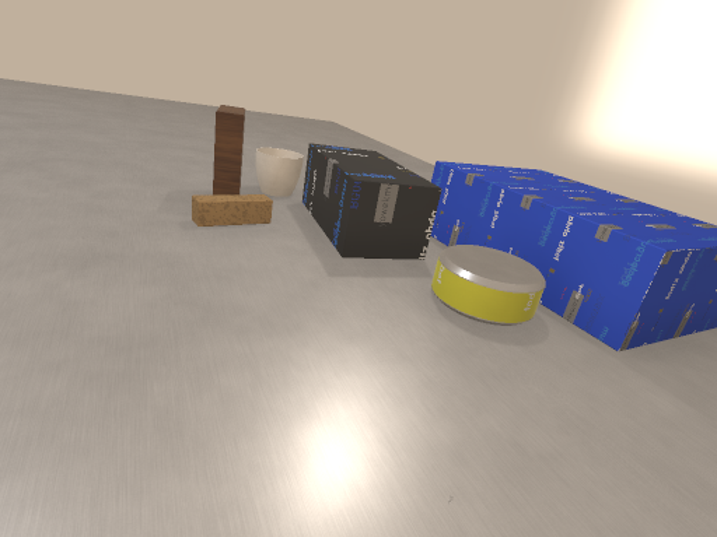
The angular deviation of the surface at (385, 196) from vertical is 0°.
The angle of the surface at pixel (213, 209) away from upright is 2°.
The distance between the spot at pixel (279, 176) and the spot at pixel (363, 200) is 18.7 centimeters.
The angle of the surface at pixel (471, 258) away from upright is 90°.
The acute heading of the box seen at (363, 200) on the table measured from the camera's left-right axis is 71°.
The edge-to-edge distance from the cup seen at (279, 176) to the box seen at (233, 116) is 1.9 centimeters.
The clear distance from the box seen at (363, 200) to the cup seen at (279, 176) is 1.6 centimeters.
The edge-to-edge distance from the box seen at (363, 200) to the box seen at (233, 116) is 7.4 centimeters.
